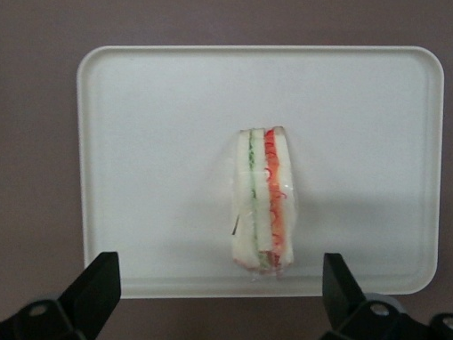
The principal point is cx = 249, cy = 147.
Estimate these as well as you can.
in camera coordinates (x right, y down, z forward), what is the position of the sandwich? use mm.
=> (14, 48, 307)
